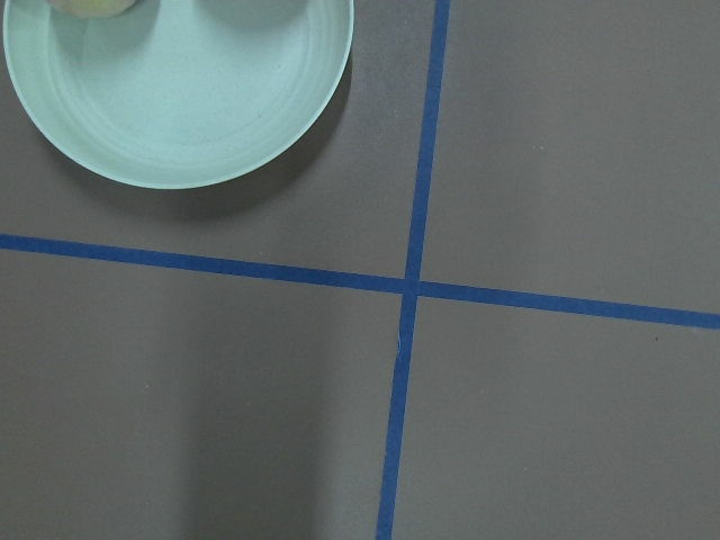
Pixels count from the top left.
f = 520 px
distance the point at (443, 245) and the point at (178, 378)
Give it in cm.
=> The point at (178, 378) lies at a distance from the point at (443, 245) of about 20.0 centimetres.
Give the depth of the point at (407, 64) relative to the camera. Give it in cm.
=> The point at (407, 64) lies at roughly 36.1 centimetres from the camera.
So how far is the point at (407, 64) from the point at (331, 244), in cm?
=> The point at (407, 64) and the point at (331, 244) are 13.7 centimetres apart.
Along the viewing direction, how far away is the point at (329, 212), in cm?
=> The point at (329, 212) has a depth from the camera of 35.5 centimetres.
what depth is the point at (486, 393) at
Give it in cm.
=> The scene depth at the point at (486, 393) is 34.6 centimetres.
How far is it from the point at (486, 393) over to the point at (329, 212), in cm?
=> The real-world distance between the point at (486, 393) and the point at (329, 212) is approximately 16.1 centimetres.
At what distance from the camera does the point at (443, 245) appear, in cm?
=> As far as I can tell, the point at (443, 245) is 35.3 centimetres from the camera.
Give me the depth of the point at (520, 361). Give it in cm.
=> The camera is separated from the point at (520, 361) by 34.7 centimetres.
